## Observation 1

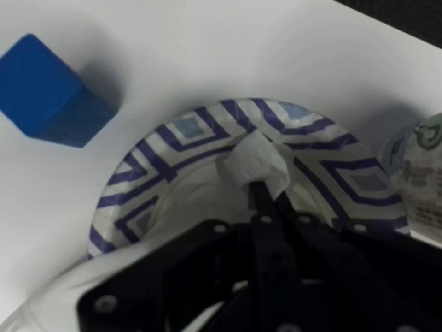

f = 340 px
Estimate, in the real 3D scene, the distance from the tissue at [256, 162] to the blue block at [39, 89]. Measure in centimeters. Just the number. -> 10
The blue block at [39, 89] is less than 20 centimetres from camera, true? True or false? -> True.
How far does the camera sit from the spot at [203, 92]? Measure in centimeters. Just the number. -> 20
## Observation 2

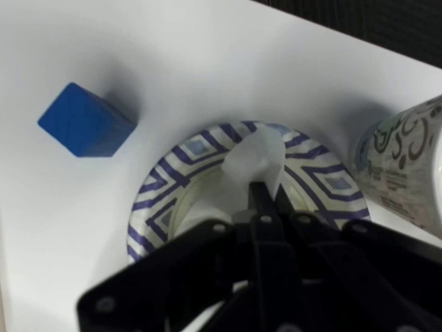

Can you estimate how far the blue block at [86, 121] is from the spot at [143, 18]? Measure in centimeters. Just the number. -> 11
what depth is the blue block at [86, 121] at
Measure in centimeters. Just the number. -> 18
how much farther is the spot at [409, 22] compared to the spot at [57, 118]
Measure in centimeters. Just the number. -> 87
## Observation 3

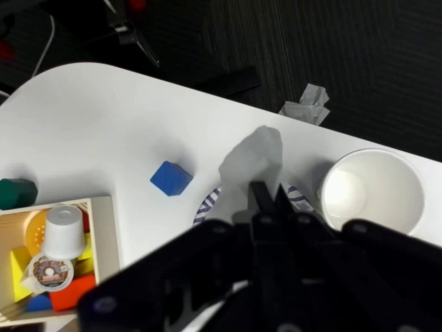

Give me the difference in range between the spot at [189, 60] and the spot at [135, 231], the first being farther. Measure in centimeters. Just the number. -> 82
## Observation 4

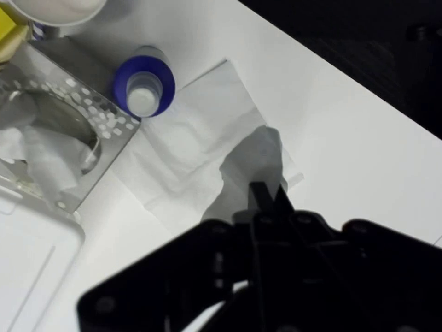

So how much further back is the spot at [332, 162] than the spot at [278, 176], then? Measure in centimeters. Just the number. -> 33
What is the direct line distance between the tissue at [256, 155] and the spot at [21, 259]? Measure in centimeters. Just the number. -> 29
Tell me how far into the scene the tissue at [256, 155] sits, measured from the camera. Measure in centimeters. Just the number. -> 18
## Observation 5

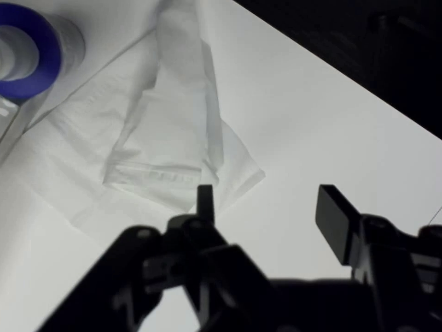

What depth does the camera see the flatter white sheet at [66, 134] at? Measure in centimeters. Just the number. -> 33
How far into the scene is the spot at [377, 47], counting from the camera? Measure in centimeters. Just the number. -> 126
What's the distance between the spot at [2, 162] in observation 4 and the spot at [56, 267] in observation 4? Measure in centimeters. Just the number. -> 12
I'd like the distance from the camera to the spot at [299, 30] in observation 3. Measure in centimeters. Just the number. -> 124
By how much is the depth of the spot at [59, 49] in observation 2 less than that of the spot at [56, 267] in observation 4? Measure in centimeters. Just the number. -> 9
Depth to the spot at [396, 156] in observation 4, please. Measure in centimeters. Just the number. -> 51
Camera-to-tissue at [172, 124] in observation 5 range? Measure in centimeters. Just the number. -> 35
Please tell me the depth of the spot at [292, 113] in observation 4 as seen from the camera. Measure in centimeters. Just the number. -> 46
